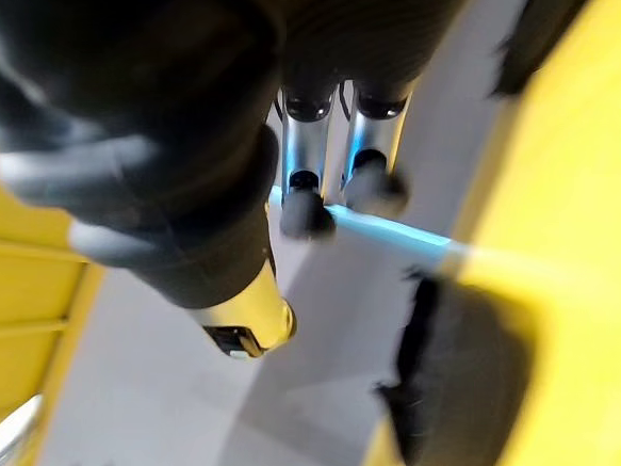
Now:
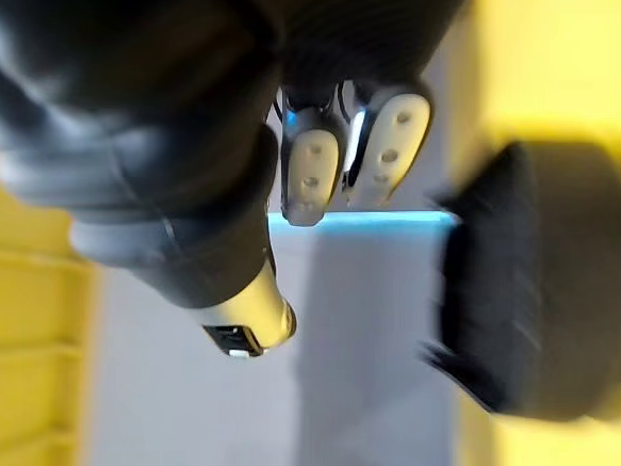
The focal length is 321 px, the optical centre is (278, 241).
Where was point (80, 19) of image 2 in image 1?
on the gripper
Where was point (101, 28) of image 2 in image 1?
on the gripper
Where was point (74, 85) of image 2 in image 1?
on the gripper
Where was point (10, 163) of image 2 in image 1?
on the gripper
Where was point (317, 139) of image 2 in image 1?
moved
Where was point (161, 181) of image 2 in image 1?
on the gripper
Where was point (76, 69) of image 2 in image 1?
on the gripper
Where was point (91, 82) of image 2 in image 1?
on the gripper
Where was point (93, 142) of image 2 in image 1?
on the gripper
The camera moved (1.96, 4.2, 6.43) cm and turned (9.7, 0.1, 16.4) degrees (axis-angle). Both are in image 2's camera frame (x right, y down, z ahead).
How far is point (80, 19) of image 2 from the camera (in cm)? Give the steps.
Match in image 1: it moves with the camera, so can't triangulate
Depth: about 4.2 cm
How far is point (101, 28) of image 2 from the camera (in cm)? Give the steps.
Match in image 1: it moves with the camera, so can't triangulate
Depth: about 4.3 cm
